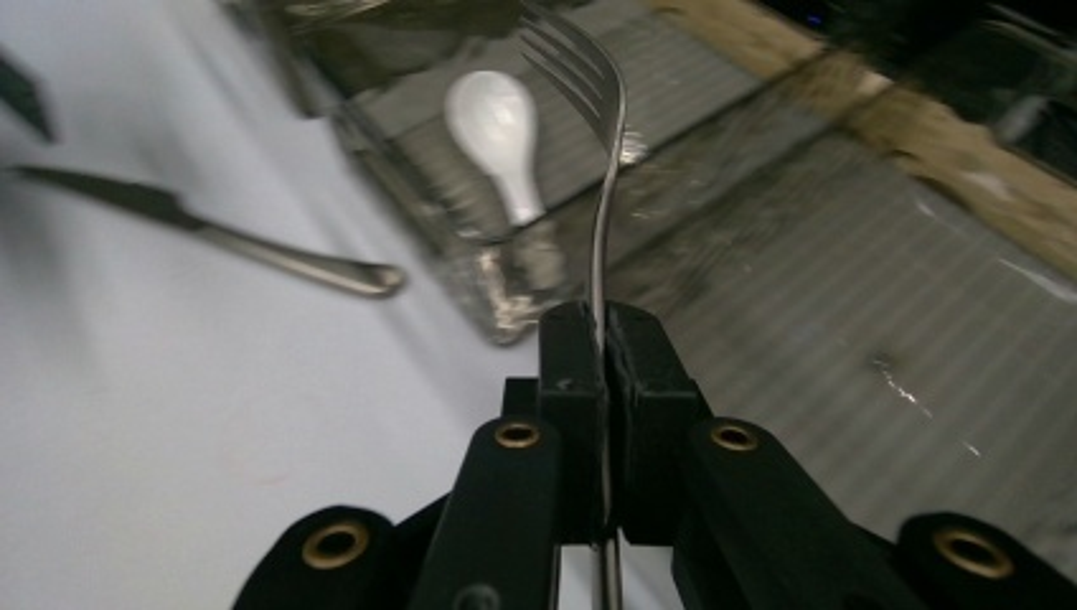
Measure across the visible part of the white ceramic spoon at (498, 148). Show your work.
Real span ≈ 3.9 cm
Edge pixels: (473, 161), (536, 129)
Span in the image = √((536 − 473)² + (161 − 129)²) = 71 px
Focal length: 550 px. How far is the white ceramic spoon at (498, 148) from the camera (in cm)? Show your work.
Distance from the camera = focal length × real span / span in the image = 550 × 3.9 / 71 = 30.2 cm
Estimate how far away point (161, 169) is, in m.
0.302
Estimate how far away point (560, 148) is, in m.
0.308
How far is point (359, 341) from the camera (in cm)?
24.5
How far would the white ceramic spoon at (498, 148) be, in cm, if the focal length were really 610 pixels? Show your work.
Distance from the camera = focal length × real span / span in the image = 610 × 3.9 / 71 = 33.5 cm
